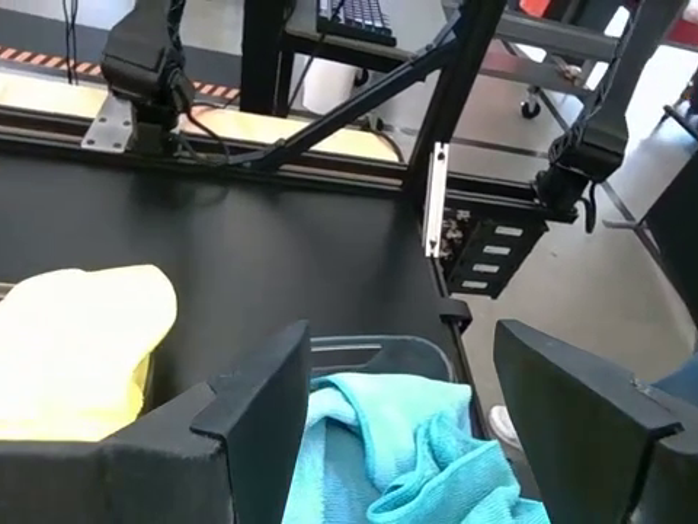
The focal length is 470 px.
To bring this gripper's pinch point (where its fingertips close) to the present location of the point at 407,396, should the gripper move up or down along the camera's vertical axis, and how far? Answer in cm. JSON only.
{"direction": "down", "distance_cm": 7.6}

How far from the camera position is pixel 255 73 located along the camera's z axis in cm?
96.0

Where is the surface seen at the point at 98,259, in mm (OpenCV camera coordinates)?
(-268, -2, 507)

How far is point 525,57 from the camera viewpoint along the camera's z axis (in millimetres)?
2611

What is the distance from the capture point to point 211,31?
287.8cm

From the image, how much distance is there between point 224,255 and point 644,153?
3336 millimetres

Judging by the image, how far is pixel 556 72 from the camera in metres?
2.59

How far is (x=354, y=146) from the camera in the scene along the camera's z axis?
75.1 centimetres

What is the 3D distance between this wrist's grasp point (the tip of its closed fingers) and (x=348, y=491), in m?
0.20

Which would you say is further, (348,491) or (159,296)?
(159,296)

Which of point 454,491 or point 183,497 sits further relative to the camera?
point 454,491

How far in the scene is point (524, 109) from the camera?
3027 mm

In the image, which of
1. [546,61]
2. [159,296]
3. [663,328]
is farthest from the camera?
[546,61]

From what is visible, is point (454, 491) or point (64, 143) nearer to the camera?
point (454, 491)

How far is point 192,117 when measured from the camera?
2.153 feet

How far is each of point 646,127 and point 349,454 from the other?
3925 mm

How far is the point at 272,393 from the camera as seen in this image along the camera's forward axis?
0.251 feet

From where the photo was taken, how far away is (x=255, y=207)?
0.61 m

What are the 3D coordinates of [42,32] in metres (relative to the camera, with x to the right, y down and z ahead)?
(-1.569, -1.174, 2.439)

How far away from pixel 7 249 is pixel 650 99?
13.541 ft

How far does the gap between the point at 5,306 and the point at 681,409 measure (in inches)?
12.75

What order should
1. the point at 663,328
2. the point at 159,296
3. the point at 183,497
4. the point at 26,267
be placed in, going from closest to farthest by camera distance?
the point at 183,497 → the point at 159,296 → the point at 26,267 → the point at 663,328

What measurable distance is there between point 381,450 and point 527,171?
2.50 m

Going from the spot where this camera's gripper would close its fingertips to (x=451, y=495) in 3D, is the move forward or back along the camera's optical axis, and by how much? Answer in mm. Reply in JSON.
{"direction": "forward", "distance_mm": 170}

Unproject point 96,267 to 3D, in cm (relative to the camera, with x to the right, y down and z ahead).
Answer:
(-26.5, 0.6, 49.9)

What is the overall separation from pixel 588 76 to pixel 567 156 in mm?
2232

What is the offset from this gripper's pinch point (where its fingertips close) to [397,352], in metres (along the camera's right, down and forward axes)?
(0.027, 0.055, 0.278)
